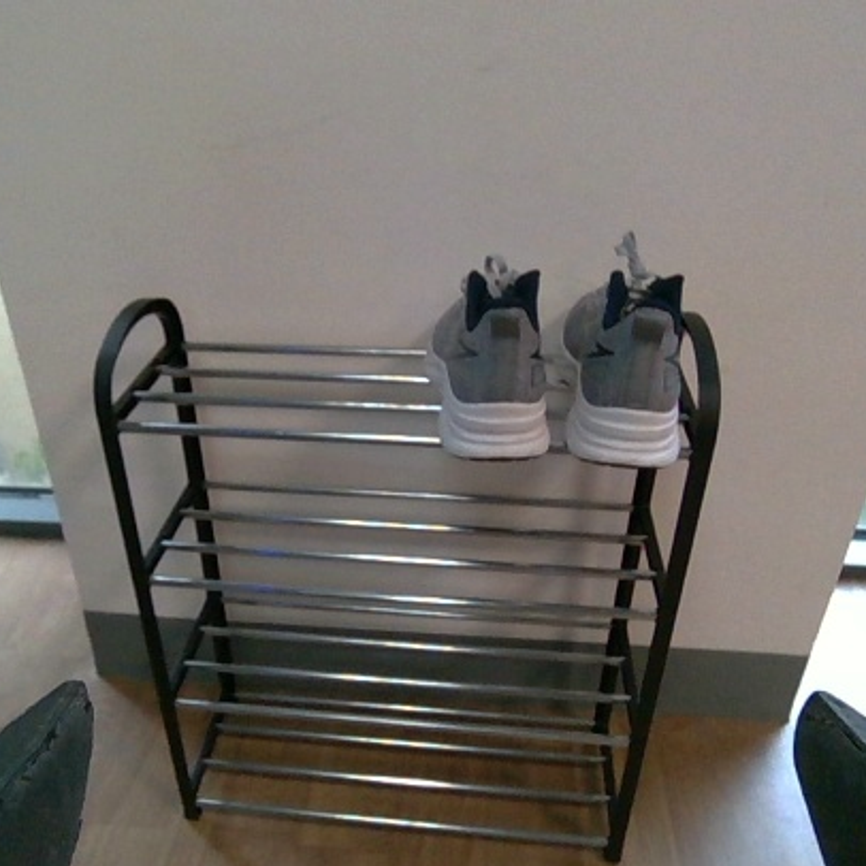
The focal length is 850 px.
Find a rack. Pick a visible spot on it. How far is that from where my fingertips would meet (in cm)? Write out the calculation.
Where the fingertips would meet: pixel (442, 712), depth ≈ 10.0 cm
Rack: pixel (429, 702), depth ≈ 105.3 cm
Forward = object depth - fingertip depth = 105.3 - 10.0 = 95.3 cm
Right of the fingertips ≈ 5.9 cm
Down from the fingertips ≈ 20.1 cm
Distance = √(forward² + right² + down²) = √(95.3² + 5.9² + 20.1²) = 97.6 cm
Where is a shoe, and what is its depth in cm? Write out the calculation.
Position in the image: (487, 363)
Edges: (481, 274), (491, 457)
Size in the image = √((491 - 481)² + (457 - 274)²) = 183 px
True size ≈ 13.2 cm
Depth = focal length · true size / size in the image = 850 · 13.2 / 183 = 61.3 cm
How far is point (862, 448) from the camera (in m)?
0.818
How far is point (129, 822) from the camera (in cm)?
92.1
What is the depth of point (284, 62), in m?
0.657
